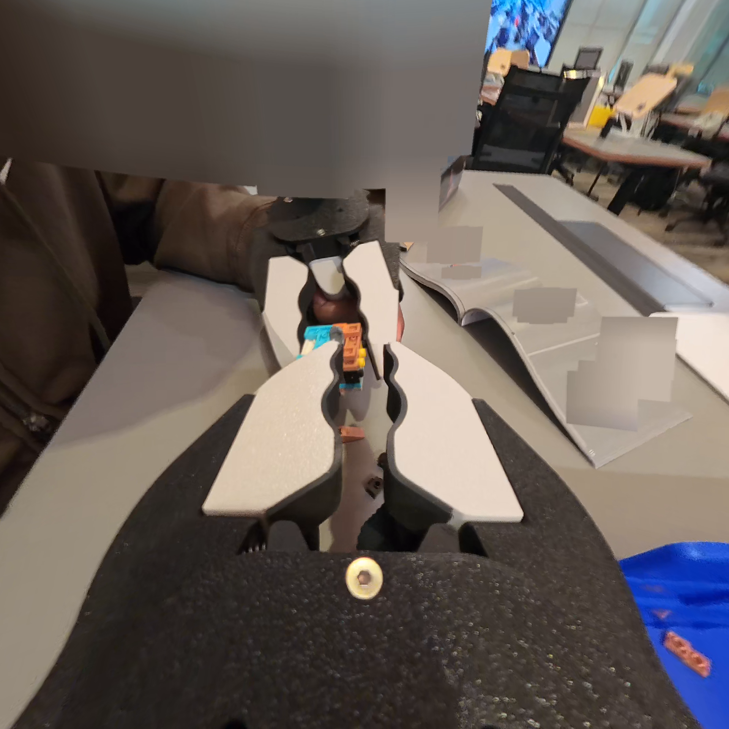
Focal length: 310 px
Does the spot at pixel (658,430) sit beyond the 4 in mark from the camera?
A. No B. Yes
B. Yes

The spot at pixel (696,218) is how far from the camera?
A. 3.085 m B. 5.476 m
A. 3.085 m

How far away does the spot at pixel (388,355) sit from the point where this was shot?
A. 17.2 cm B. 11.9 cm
B. 11.9 cm

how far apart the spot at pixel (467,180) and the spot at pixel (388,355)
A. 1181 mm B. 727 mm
B. 727 mm

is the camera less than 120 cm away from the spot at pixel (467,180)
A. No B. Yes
B. Yes

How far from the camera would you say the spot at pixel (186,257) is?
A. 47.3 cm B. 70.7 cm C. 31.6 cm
C. 31.6 cm

